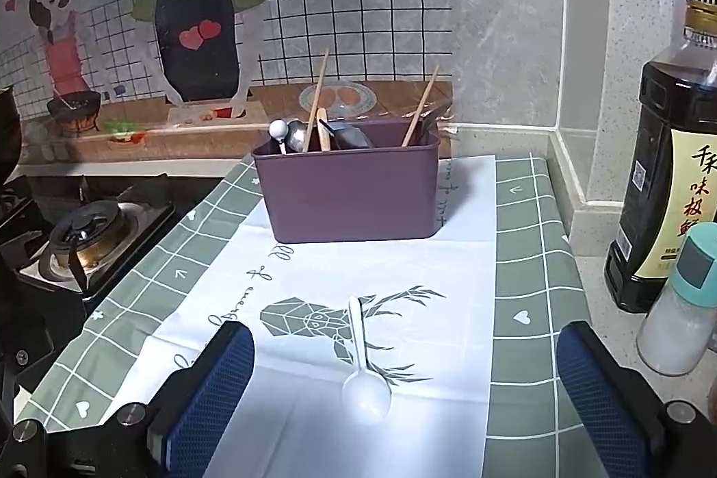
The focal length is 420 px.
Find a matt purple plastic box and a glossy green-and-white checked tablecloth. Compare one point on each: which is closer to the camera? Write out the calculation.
Matt purple plastic box: pixel (349, 190), depth ≈ 41.4 cm
Glossy green-and-white checked tablecloth: pixel (536, 361), depth ≈ 29.8 cm
Depths: 29.8 < 41.4
Closer to the camera: glossy green-and-white checked tablecloth
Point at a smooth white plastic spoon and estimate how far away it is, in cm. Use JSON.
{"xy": [364, 387], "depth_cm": 28.6}
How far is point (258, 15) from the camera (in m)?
0.534
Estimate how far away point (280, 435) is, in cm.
25.5
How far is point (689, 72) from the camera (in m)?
0.236
